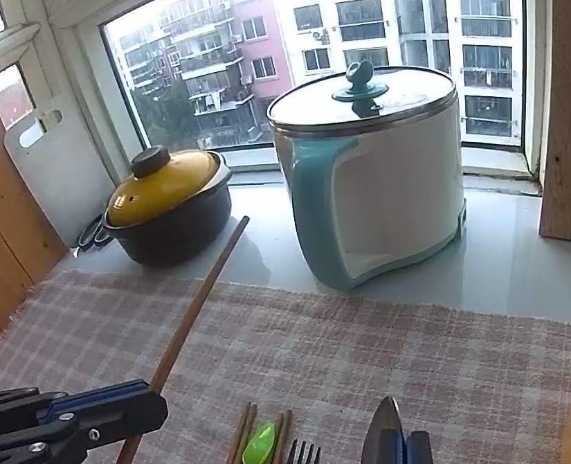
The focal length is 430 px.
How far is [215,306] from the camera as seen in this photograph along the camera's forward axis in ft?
1.369

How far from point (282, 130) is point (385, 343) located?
0.192m

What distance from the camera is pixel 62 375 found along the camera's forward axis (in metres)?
0.415

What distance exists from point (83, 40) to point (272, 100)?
0.365m

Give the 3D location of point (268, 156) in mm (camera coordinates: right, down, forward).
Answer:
(-29, -114, 636)

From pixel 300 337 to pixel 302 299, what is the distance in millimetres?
46

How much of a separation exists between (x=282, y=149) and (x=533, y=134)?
28.6 cm

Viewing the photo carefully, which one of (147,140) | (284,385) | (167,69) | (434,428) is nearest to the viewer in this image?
(434,428)

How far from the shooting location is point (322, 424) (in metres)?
0.276

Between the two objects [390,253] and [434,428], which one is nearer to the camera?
[434,428]

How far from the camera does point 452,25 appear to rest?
0.434 m

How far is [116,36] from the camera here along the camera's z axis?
64.9 cm

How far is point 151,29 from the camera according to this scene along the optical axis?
0.615 metres

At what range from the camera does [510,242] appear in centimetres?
37.5

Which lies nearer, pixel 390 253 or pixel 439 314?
pixel 439 314

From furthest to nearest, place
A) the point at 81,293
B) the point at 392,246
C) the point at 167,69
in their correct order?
the point at 167,69, the point at 81,293, the point at 392,246

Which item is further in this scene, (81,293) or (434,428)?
(81,293)

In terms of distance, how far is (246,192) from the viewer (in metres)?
0.604

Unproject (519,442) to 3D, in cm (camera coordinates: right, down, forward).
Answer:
(14.6, 13.2, 21.5)

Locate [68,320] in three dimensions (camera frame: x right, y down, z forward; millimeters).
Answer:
(-285, 94, 492)

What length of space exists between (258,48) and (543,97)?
375 millimetres

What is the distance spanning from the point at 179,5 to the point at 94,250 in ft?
1.269

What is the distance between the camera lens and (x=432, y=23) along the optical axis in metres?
0.443
